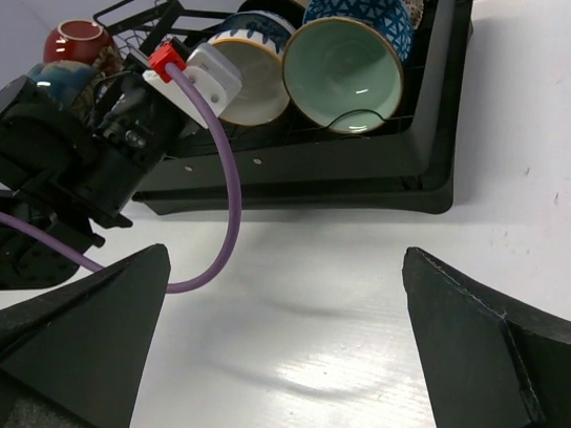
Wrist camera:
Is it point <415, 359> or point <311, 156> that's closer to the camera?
point <415, 359>

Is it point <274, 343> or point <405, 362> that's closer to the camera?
point <405, 362>

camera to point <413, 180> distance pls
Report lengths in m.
0.36

